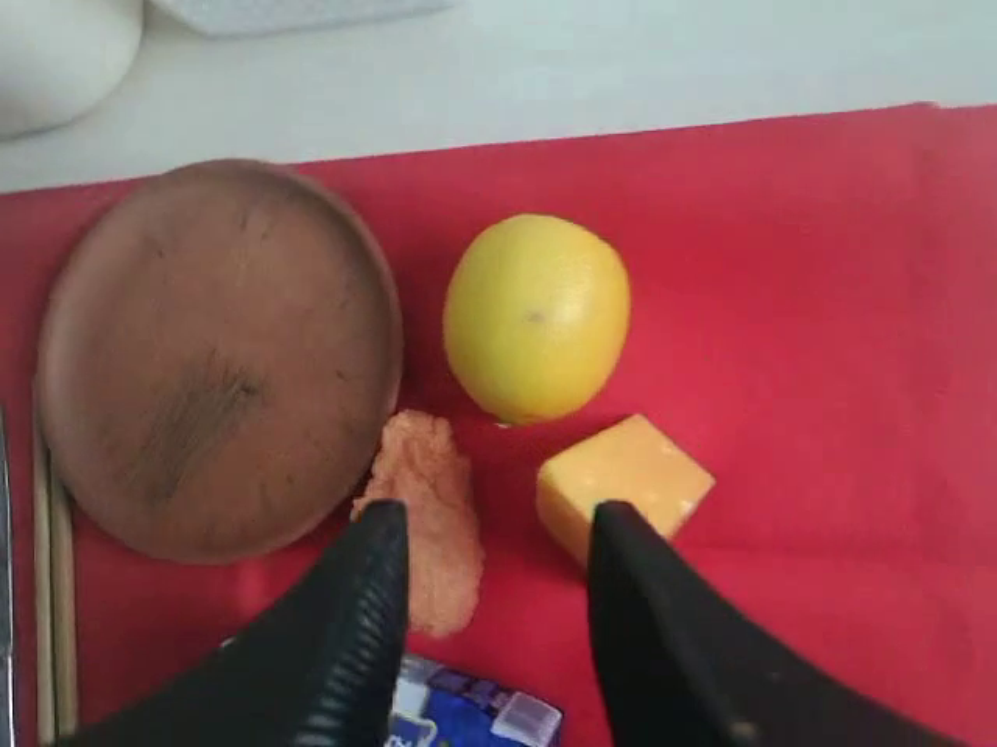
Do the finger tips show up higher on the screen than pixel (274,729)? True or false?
true
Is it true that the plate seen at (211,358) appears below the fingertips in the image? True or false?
false
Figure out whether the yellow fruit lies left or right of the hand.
right
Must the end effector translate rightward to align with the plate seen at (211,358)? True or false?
false
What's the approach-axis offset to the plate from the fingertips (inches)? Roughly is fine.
7 in
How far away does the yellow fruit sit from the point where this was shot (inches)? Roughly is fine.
8 in
